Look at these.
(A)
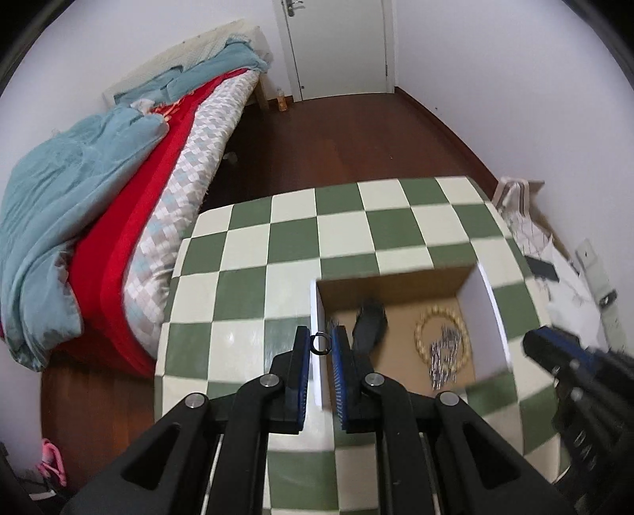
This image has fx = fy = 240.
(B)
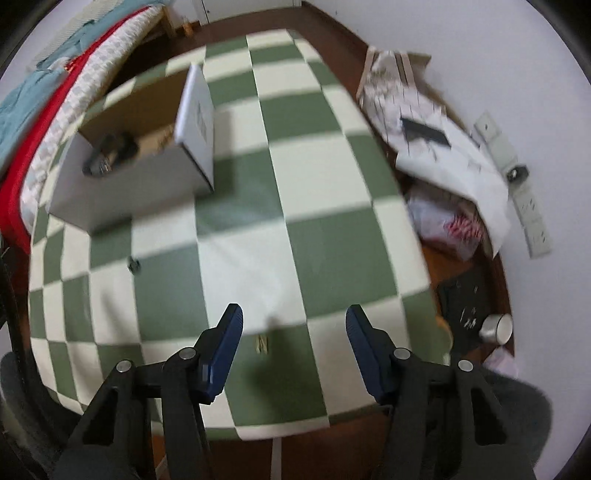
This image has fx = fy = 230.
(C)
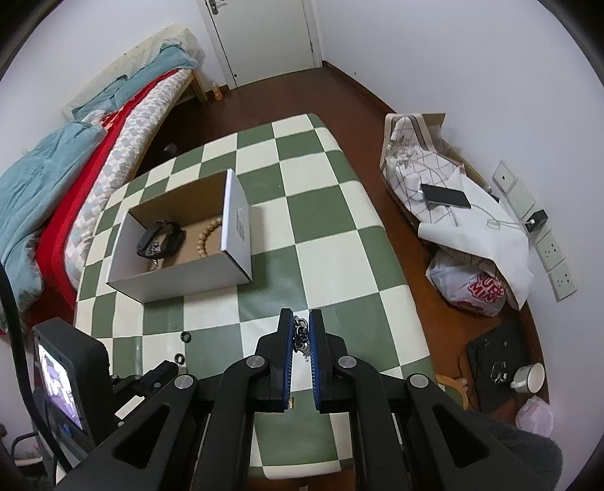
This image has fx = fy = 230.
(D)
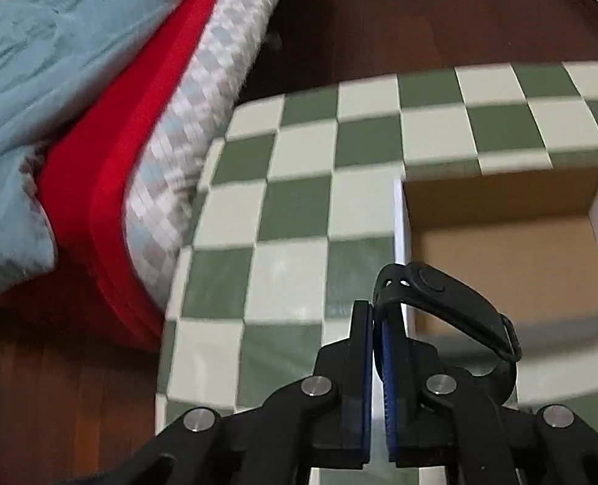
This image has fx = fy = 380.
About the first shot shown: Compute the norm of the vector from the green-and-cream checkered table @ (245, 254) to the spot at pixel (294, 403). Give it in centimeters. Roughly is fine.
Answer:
31 cm
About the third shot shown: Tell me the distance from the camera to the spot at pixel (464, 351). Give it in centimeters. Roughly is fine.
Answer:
53 cm
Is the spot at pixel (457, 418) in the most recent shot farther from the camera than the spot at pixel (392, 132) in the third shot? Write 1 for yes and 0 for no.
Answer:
0
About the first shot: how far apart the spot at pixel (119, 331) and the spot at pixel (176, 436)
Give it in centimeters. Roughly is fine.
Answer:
42 cm
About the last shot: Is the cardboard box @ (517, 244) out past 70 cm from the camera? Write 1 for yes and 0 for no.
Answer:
0
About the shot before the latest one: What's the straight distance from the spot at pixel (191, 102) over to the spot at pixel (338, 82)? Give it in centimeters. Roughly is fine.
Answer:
143 cm
